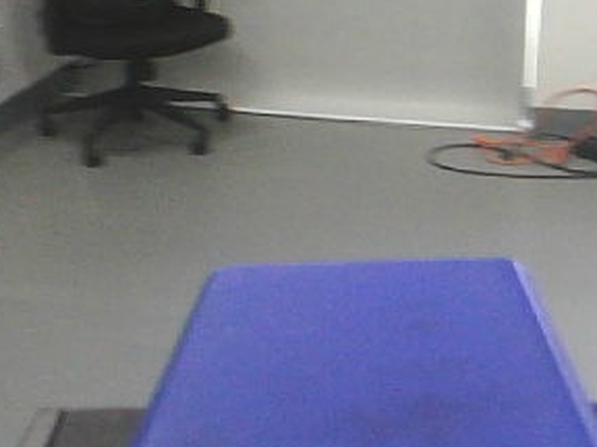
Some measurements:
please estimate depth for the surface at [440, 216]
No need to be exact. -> 2.7m
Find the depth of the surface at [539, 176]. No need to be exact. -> 2.9m
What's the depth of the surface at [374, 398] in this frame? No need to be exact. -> 0.1m
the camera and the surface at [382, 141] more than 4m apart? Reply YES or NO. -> NO
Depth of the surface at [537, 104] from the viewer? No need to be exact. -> 3.1m
